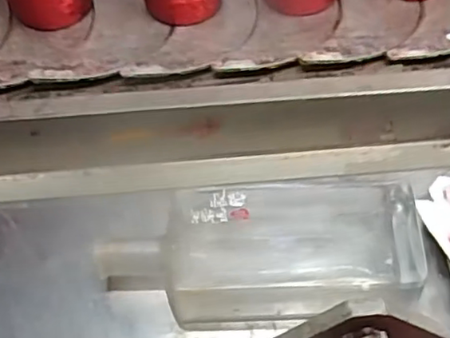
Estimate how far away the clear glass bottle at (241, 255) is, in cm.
43.6
